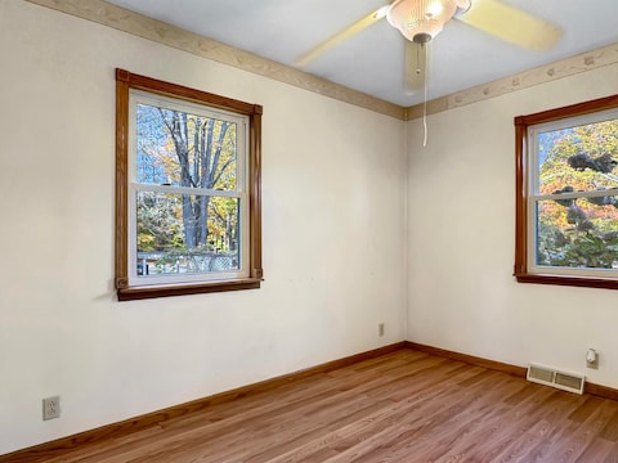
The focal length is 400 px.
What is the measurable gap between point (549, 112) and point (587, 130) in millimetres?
321

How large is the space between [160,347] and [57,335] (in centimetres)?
58

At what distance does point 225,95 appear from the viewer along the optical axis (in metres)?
2.99

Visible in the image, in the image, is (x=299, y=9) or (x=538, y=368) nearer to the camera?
(x=299, y=9)

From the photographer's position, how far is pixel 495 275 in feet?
11.2

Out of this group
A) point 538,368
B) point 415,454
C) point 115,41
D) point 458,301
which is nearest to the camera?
point 415,454

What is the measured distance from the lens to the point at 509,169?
3326 mm

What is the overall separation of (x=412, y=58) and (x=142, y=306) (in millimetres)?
2630

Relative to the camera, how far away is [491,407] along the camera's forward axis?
2677 mm

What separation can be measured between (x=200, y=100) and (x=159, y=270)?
1.20 metres

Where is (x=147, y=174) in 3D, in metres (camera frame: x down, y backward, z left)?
(-0.37, -2.73, 1.04)

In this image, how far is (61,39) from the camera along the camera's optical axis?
7.79ft

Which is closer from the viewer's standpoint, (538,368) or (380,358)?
(538,368)

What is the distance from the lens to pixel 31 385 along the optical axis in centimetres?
228

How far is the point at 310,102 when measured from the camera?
11.4ft

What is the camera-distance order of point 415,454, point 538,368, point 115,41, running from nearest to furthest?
1. point 415,454
2. point 115,41
3. point 538,368

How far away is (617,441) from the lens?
2149 millimetres

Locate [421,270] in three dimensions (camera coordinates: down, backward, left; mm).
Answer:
(406, -4055, -1172)

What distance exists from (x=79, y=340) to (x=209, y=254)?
946mm

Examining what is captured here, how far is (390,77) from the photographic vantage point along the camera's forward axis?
344 centimetres

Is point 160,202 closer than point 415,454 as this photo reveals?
No

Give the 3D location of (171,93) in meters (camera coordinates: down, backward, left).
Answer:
(-0.91, -2.74, 0.89)

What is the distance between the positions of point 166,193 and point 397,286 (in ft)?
8.08
